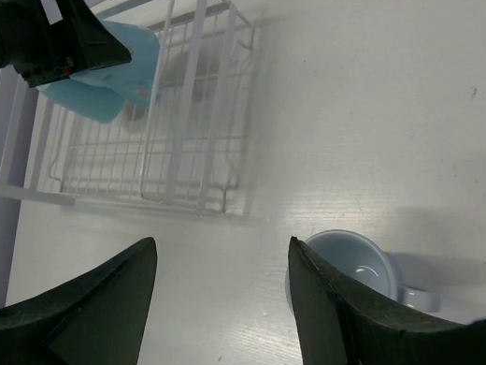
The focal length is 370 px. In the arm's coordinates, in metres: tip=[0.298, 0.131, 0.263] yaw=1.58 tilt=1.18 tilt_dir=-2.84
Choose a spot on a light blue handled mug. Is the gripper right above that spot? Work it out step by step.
Light blue handled mug: pixel (350, 251)
Going straight down, the gripper lands at: (373, 265)
Gap right in the picture ~ -0.010 m
Gap up in the picture ~ 0.011 m
Picture right, in the arm's axes = (cos(yaw), sin(yaw)) = (cos(1.58), sin(1.58)) = (-0.009, 1.000)
Picture up, in the arm's axes = (-sin(yaw), cos(yaw)) = (-1.000, -0.009)
Move = gap right * picture right + gap up * picture up = -0.010 * (-0.009, 1.000) + 0.011 * (-1.000, -0.009) = (-0.011, -0.010) m
New position = tip + move = (0.298, 0.131) + (-0.011, -0.010) = (0.287, 0.121) m
Length of the move = sqrt((-0.011)**2 + (-0.010)**2) = 0.015 m
Lined up (within 0.02 m)? 0.015 < 0.02, so yes
